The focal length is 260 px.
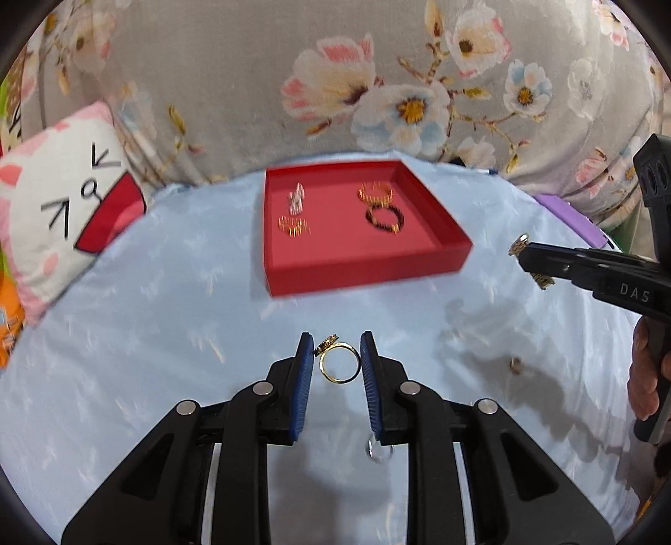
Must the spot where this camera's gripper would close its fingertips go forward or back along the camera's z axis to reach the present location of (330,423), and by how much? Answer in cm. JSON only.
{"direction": "forward", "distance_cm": 4.5}

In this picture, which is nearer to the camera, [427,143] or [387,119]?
[387,119]

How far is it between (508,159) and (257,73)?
2.067ft

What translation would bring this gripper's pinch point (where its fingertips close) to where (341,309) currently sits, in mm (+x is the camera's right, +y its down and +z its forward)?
(6, 4, 135)

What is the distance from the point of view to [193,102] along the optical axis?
357mm

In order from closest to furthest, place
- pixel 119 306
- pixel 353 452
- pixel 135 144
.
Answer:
pixel 353 452
pixel 119 306
pixel 135 144

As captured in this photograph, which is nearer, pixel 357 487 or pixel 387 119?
pixel 357 487

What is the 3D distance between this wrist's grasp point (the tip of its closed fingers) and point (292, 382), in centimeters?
4.9

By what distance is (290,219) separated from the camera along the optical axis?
376 mm

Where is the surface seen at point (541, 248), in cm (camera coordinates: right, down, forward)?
(14.0, -1.6, 13.4)

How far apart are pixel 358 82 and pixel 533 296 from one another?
1.528 feet

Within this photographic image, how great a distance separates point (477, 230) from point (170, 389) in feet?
1.540

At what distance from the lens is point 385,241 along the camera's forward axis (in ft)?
1.133

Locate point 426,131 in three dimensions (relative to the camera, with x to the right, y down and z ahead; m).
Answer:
(0.201, -0.312, 0.486)

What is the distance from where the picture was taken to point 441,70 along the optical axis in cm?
36.3

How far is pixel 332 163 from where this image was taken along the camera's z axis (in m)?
0.417

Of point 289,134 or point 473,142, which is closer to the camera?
point 289,134

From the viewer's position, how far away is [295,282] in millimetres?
262

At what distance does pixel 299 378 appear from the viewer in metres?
0.086

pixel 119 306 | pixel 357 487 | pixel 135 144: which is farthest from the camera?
pixel 135 144

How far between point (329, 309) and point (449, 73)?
510mm

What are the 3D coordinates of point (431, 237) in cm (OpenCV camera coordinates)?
(13.9, -4.9, 35.5)

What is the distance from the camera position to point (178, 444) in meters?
0.048

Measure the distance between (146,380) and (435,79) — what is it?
0.652 meters

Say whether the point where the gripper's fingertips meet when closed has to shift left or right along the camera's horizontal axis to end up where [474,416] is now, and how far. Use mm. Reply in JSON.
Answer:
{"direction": "right", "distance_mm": 43}

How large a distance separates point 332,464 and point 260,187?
0.450 metres

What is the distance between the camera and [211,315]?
25.2cm
